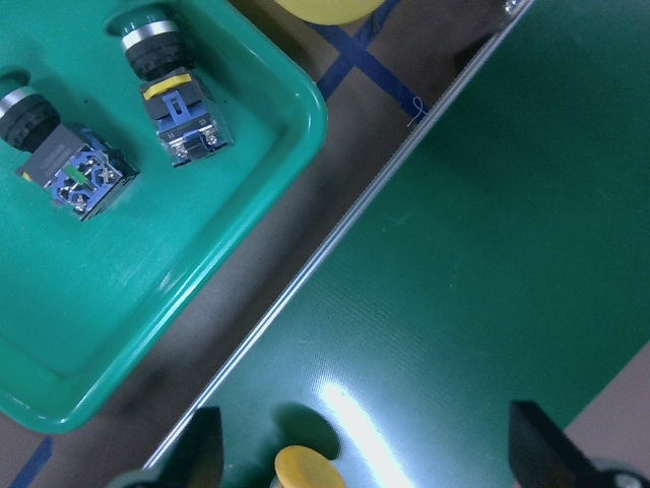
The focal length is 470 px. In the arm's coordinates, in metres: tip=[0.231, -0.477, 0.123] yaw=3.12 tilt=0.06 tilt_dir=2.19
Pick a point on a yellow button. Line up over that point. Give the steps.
Yellow button: at (301, 468)
Spot straight below the gripper: (348, 345)
Gap right in the picture ≈ -0.024 m
Gap up in the picture ≈ -0.052 m
Picture right, in the arm's axes = (cos(yaw), sin(yaw)) = (cos(3.12), sin(3.12)) = (-1.000, 0.022)
Picture up, in the arm's axes = (-sin(yaw), cos(yaw)) = (-0.022, -1.000)
Move = gap right × picture right + gap up × picture up = -0.024 × (-1.000, 0.022) + (-0.052) × (-0.022, -1.000) = (0.025, 0.051) m
Goal = tip + move = (0.231, -0.477) + (0.025, 0.051) = (0.256, -0.426) m
Distance to move = √(0.025² + 0.051²) = 0.057 m
Lined up already (within 0.02 m)? 0.057 ≥ 0.02, so no
